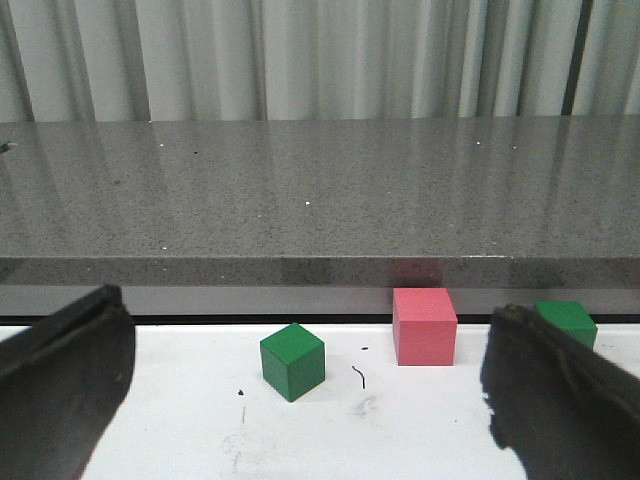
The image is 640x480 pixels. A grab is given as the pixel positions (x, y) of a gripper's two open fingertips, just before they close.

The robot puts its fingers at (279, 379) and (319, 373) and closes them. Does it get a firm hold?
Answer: No

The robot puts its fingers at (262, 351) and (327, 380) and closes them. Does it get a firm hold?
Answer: Yes

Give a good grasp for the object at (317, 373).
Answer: [[252, 359], [333, 375]]

